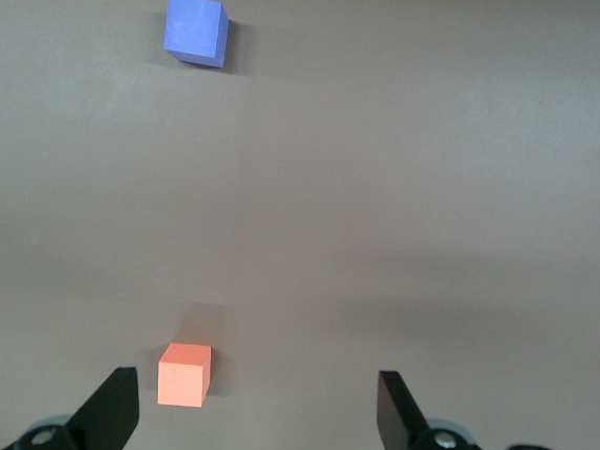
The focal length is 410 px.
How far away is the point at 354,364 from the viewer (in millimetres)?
608

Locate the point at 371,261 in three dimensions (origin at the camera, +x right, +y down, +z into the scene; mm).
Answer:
(101, 52, 580)

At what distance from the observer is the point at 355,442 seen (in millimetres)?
633

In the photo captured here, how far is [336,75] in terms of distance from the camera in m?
0.532

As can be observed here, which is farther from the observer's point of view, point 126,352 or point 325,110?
point 126,352

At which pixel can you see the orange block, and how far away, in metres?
[182,374], 0.542 metres

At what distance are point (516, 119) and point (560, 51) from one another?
0.327 ft

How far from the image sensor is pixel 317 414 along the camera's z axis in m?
0.622

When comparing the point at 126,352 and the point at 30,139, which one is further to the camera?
the point at 126,352

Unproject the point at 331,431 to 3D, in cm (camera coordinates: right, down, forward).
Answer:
(4.9, 32.1, 62.8)

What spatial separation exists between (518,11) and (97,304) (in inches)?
27.25

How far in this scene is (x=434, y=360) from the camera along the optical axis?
2.005 ft

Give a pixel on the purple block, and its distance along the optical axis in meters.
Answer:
(196, 30), 0.461 meters

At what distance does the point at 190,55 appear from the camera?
1.572 feet

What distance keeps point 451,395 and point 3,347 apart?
67.6 centimetres

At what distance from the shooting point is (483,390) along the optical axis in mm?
622

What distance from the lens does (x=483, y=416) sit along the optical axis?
630 millimetres

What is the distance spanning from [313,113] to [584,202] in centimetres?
39.7

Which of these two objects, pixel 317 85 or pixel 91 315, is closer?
pixel 317 85
